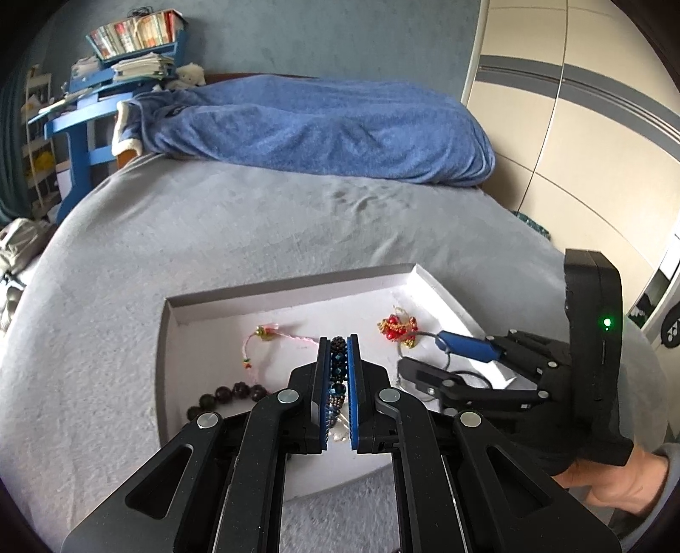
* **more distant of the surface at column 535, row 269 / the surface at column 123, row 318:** the surface at column 535, row 269
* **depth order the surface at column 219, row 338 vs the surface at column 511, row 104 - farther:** the surface at column 511, row 104
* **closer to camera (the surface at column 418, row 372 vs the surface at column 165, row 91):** the surface at column 418, row 372
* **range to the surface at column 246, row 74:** 1056 mm
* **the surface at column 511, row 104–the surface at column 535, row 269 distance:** 1410 mm
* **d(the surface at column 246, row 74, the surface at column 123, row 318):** 1492 mm
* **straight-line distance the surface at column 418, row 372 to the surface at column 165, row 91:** 1187 mm
